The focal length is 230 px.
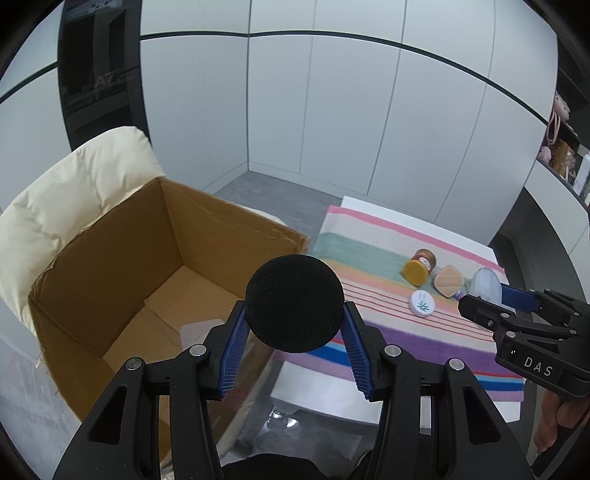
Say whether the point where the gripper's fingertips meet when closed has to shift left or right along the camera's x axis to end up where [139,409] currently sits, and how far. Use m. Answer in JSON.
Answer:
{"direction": "left", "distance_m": 0.045}

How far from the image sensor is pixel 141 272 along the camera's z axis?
34.8cm

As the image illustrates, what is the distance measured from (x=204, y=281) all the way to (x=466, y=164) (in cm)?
131.4

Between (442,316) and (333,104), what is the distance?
3.827 feet

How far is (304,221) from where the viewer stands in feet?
4.142

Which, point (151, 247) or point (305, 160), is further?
point (305, 160)

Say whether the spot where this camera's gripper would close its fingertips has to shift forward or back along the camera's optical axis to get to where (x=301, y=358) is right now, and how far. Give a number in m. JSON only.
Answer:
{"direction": "forward", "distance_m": 0.186}

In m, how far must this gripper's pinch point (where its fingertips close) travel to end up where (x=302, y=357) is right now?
0.227

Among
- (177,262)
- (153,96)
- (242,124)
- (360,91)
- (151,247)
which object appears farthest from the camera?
(242,124)

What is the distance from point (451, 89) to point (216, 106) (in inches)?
50.10

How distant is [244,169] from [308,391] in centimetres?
160.0

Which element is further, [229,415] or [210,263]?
[210,263]

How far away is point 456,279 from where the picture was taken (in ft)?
1.264

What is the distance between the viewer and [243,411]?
300 millimetres

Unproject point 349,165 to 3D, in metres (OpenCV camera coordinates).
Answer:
(0.338, -0.509, 1.266)

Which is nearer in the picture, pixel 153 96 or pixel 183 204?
pixel 183 204

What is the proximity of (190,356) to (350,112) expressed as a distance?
130.5 centimetres

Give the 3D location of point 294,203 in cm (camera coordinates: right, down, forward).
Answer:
(0.8, -28.5, 137.3)

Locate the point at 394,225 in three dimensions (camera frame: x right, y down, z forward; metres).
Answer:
(0.268, -0.064, 0.558)

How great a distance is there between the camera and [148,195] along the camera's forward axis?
0.305 m

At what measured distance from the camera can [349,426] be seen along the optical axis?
56.8 centimetres

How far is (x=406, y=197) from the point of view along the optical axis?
1.216m

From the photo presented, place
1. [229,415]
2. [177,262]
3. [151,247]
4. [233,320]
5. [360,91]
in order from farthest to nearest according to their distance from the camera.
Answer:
1. [360,91]
2. [177,262]
3. [151,247]
4. [229,415]
5. [233,320]

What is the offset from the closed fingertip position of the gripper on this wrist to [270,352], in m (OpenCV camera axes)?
(-0.035, 0.123, 0.193)

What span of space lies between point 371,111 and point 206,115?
2.942ft

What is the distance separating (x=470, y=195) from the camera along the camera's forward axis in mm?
981

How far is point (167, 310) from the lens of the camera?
375mm
